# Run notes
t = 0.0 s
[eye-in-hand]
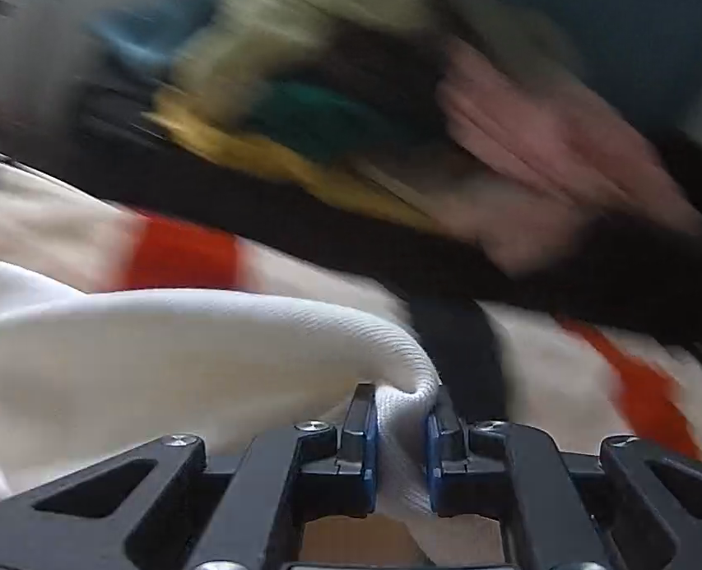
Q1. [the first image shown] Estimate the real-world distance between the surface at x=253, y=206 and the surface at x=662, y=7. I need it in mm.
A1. 1268 mm

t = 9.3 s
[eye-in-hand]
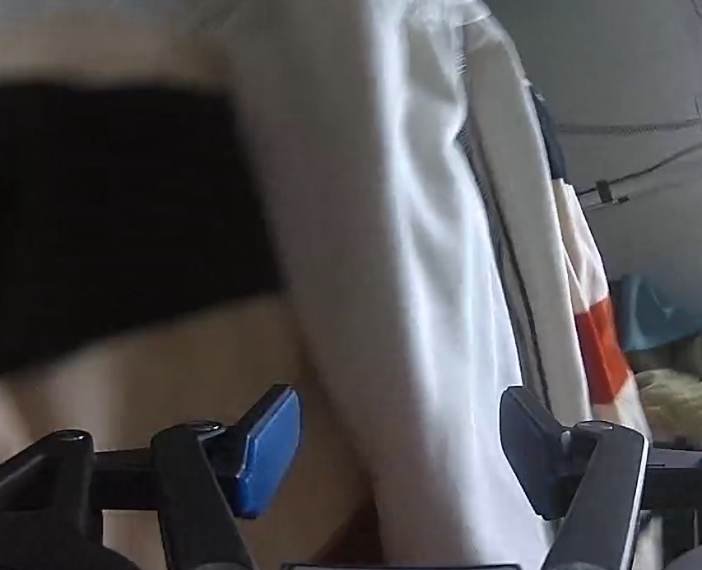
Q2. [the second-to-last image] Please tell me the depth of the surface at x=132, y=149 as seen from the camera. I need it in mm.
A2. 986 mm

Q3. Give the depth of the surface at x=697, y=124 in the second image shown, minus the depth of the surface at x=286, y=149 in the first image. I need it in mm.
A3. 311 mm

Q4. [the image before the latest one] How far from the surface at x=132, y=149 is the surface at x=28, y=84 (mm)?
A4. 570 mm

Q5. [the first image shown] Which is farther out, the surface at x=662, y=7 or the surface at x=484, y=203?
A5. The surface at x=662, y=7

